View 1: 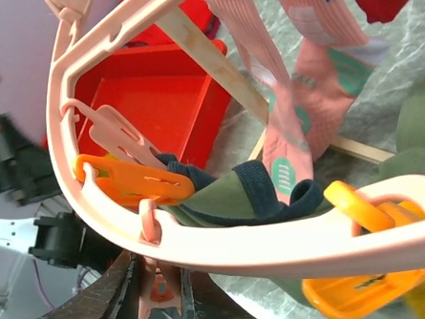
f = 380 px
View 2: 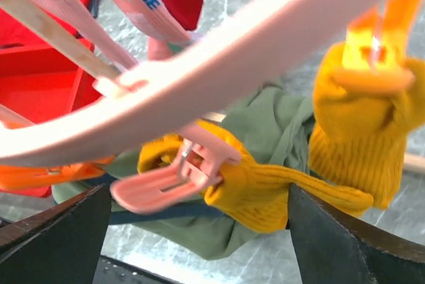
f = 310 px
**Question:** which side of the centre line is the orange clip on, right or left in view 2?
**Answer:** Right

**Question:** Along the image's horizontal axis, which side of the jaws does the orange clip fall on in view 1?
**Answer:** Left

